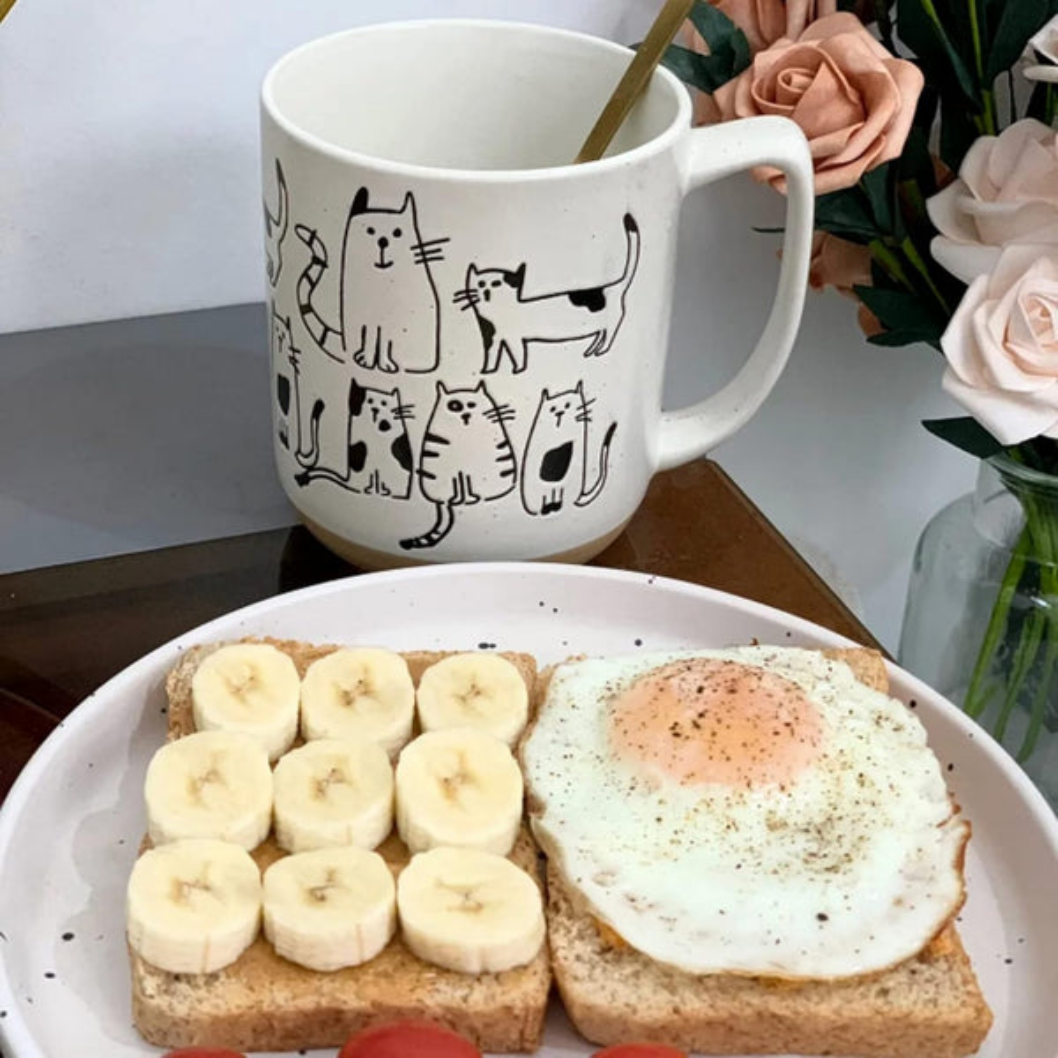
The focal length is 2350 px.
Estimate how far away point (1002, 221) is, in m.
0.657
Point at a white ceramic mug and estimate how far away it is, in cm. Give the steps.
Pixel: (489, 286)
Edges: (473, 556), (505, 27)
Span in pixels = √((505 - 473)² + (556 - 27)²) = 530 px
Physical span ≈ 13.3 cm
Depth = focal length × physical span / span in pixels = 2350 × 13.3 / 530 = 59.0 cm
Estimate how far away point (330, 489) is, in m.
0.612
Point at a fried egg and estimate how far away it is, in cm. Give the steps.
Pixel: (745, 810)
Edges: (526, 739), (960, 880)
Span in pixels = √((960 - 526)² + (880 - 739)²) = 456 px
Physical span ≈ 10.6 cm
Depth = focal length × physical span / span in pixels = 2350 × 10.6 / 456 = 54.6 cm
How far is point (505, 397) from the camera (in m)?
0.582
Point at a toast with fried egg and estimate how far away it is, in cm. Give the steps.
Pixel: (745, 998)
Edges: (551, 935), (988, 1020)
Span in pixels = √((988 - 551)² + (1020 - 935)²) = 445 px
Physical span ≈ 9.6 cm
Depth = focal length × physical span / span in pixels = 2350 × 9.6 / 445 = 50.7 cm
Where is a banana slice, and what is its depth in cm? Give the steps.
Pixel: (469, 910)
Edges: (397, 884), (542, 937)
Span in pixels = √((542 - 397)² + (937 - 884)²) = 154 px
Physical span ≈ 3.4 cm
Depth = focal length × physical span / span in pixels = 2350 × 3.4 / 154 = 51.9 cm
